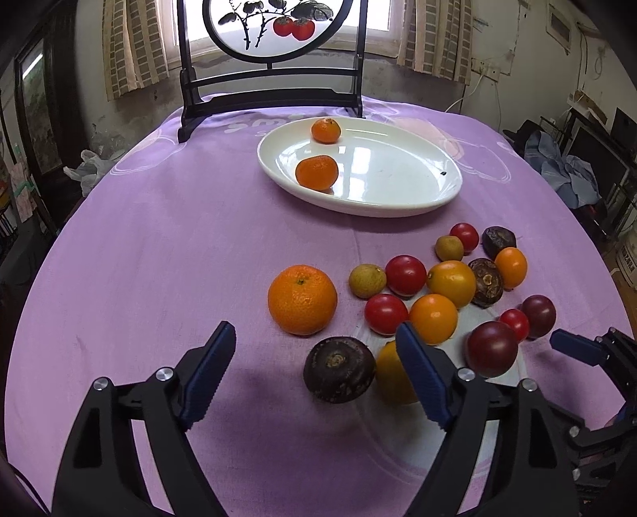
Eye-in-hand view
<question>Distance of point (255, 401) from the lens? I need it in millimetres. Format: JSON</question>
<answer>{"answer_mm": 131}</answer>
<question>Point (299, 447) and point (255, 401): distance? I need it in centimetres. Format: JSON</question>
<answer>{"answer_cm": 4.0}</answer>
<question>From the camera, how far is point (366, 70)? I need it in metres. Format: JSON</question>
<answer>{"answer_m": 0.802}</answer>
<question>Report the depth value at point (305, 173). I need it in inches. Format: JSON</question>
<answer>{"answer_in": 9.0}</answer>
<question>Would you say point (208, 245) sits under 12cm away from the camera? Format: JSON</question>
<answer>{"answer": false}</answer>
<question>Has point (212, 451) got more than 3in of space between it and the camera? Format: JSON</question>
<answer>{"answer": true}</answer>
